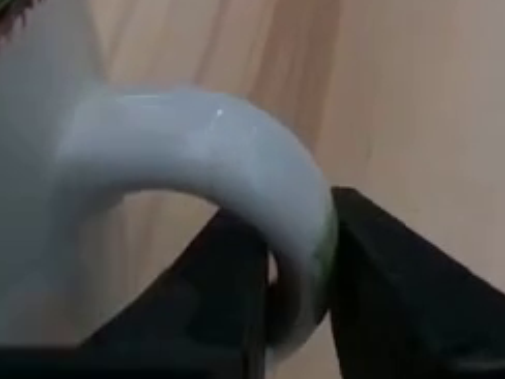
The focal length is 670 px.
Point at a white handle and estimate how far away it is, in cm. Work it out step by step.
Position in the image: (187, 141)
Endpoints: (96, 94), (326, 280)
Span in the image = √((326 - 96)² + (280 - 94)²) = 296 px
Actual span ≈ 3.7 cm
Distance from the camera = focal length × actual span / span in the image = 670 × 3.7 / 296 = 8.4 cm
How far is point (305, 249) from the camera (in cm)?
8.3
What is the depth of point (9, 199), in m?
0.07
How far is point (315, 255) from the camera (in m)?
0.08
